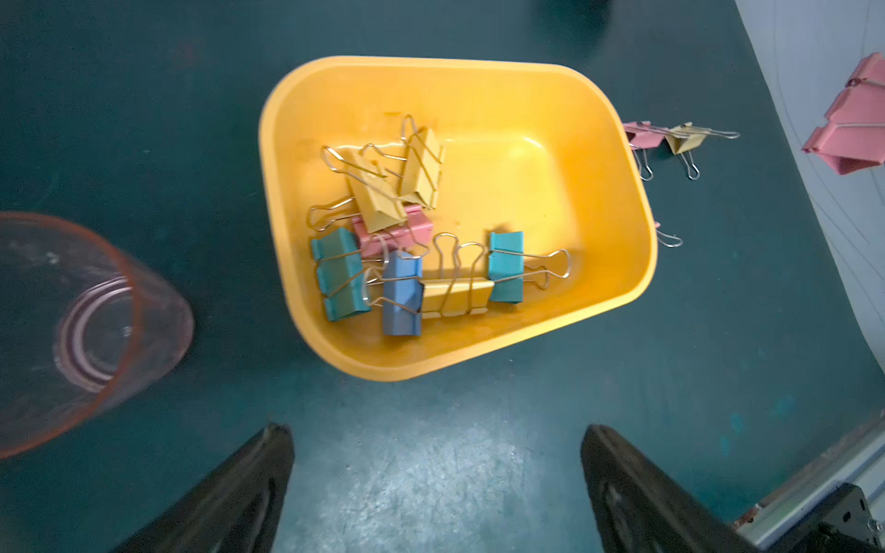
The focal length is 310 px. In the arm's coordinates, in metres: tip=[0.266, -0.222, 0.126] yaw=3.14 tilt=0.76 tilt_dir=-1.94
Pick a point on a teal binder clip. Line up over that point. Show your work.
Teal binder clip: pixel (336, 252)
Where the gripper would land: (379, 391)
Gap right in the image: about -0.032 m
Gap up in the image: about 0.081 m
Image right, in the arm's axes = (cos(yaw), sin(yaw)) = (cos(3.14), sin(3.14)) = (-1.000, 0.002)
Image up, in the arm's axes = (-sin(yaw), cos(yaw)) = (-0.002, -1.000)
Move = gap right * image right + gap up * image up = -0.032 * (-1.000, 0.002) + 0.081 * (-0.002, -1.000) = (0.032, -0.081) m
Target = tip + move = (0.266, -0.222) + (0.032, -0.081) = (0.298, -0.303) m
Distance to move = sqrt(0.032^2 + (-0.081)^2) = 0.087 m
Lined up already (within 0.02 m)? 0.087 >= 0.02, so no
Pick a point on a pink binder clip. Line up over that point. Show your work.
Pink binder clip: pixel (413, 233)
Where the gripper would land: (379, 391)
Gap right in the image: about 0.015 m
Gap up in the image: about 0.096 m
Image right, in the arm's axes = (cos(yaw), sin(yaw)) = (cos(3.14), sin(3.14)) = (-1.000, 0.002)
Image up, in the arm's axes = (-sin(yaw), cos(yaw)) = (-0.002, -1.000)
Move = gap right * image right + gap up * image up = 0.015 * (-1.000, 0.002) + 0.096 * (-0.002, -1.000) = (-0.015, -0.096) m
Target = tip + move = (0.266, -0.222) + (-0.015, -0.096) = (0.251, -0.318) m
Distance to move = sqrt((-0.015)^2 + (-0.096)^2) = 0.097 m
Lined up already (within 0.02 m)? 0.097 >= 0.02, so no
